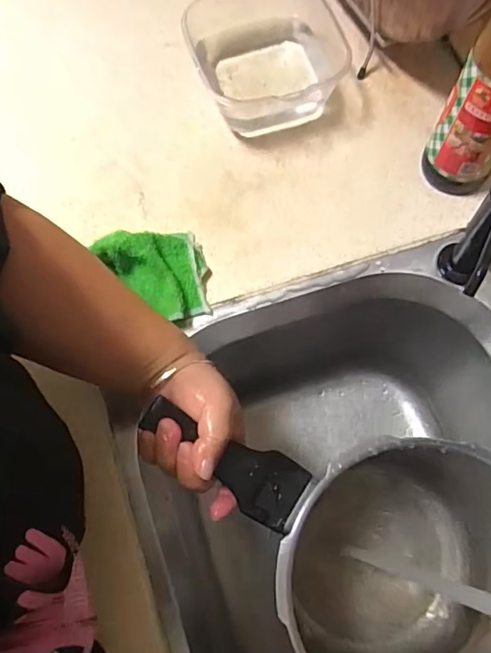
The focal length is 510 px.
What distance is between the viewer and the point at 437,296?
0.520m

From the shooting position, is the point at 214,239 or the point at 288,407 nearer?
the point at 214,239

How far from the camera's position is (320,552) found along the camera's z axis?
1.524 feet

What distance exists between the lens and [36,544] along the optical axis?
0.235 meters

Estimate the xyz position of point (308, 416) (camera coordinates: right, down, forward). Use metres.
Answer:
(0.082, 0.120, 0.656)

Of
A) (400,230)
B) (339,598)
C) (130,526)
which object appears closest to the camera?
(130,526)

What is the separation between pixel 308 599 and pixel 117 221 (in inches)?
16.63

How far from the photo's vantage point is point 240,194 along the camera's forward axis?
1.812 ft

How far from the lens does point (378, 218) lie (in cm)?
53.8

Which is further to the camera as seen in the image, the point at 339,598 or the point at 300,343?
the point at 300,343

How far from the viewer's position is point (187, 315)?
1.605 ft

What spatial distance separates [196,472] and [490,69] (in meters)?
0.403

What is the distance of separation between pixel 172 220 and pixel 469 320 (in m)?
0.316

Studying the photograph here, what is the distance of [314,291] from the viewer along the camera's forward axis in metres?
0.514

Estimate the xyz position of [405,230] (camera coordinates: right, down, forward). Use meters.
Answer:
(0.161, -0.093, 0.535)

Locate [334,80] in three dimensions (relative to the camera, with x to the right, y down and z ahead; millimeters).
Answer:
(86, -237, 537)

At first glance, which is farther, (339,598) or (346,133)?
(346,133)

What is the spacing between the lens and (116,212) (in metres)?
0.542

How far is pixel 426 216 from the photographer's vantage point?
544 mm

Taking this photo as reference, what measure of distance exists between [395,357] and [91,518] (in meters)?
0.404

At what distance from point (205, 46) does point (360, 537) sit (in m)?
0.531

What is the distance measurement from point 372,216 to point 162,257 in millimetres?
218

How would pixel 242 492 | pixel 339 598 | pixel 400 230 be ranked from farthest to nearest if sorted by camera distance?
pixel 400 230 > pixel 339 598 > pixel 242 492
